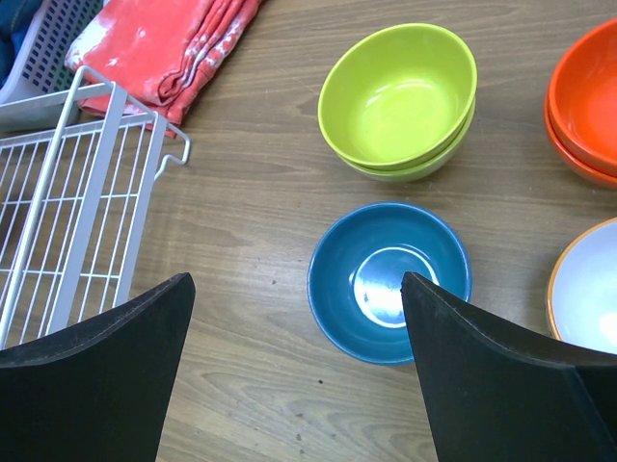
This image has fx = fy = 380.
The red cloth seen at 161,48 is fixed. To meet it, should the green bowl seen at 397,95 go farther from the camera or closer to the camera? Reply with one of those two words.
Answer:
Farther.
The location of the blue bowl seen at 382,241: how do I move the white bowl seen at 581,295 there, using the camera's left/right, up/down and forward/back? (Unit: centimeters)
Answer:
11.8 centimetres to the left, 3.4 centimetres up, 6.3 centimetres forward.
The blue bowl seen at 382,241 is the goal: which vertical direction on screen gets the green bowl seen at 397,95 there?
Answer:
Down.
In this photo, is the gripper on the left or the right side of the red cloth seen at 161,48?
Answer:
Right.
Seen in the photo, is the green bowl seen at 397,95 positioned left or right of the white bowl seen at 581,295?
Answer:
Left.
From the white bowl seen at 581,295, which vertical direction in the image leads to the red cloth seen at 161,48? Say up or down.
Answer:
Up.
